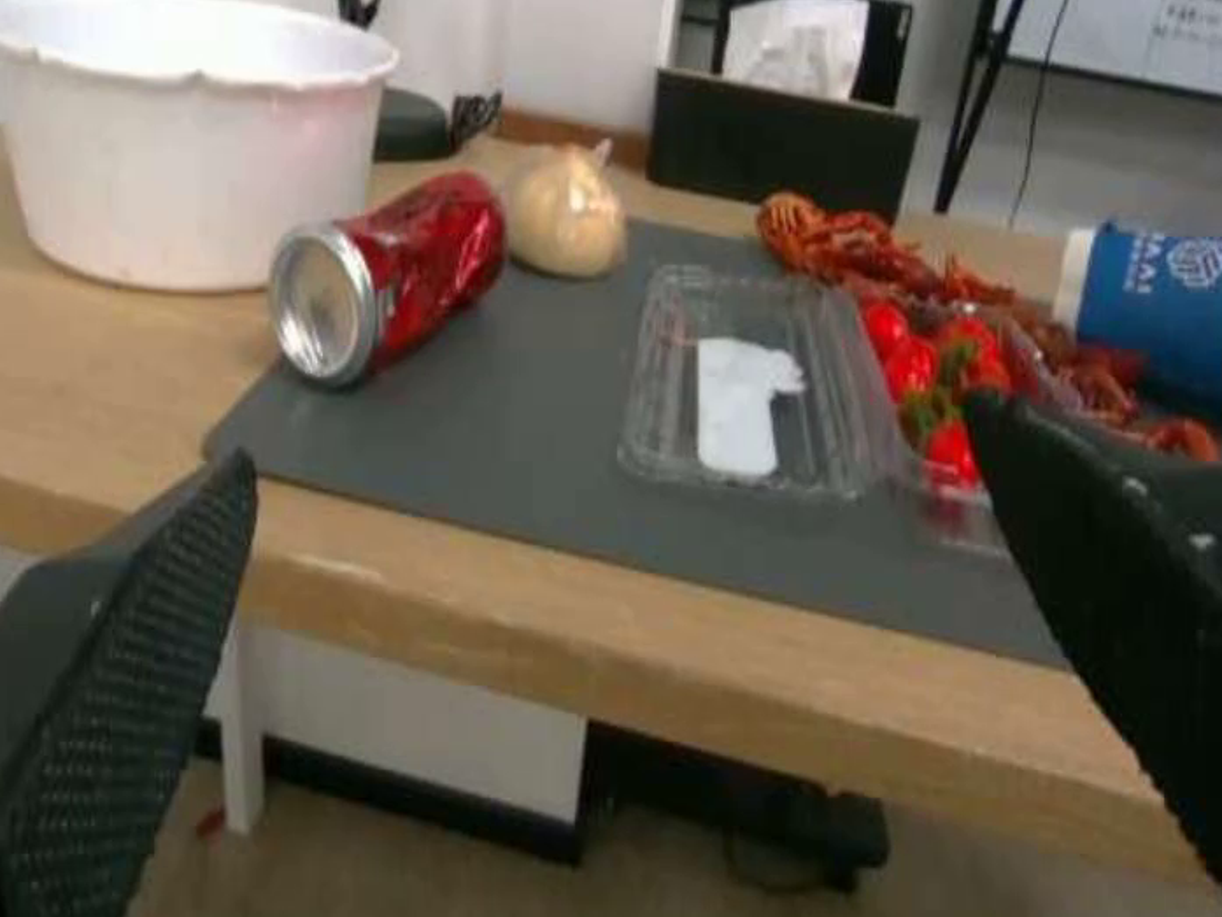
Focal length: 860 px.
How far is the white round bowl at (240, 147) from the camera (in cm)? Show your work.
True size: about 18.5 cm
Edge pixels: (5, 129), (371, 157)
Size in the image = sqrt((371 - 5)^2 + (157 - 129)^2) = 367 px
Distance from the camera = focal length * true size / size in the image = 860 * 18.5 / 367 = 43.4 cm
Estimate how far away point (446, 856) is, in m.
1.18
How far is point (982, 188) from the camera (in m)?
2.71
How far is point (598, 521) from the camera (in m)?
0.33
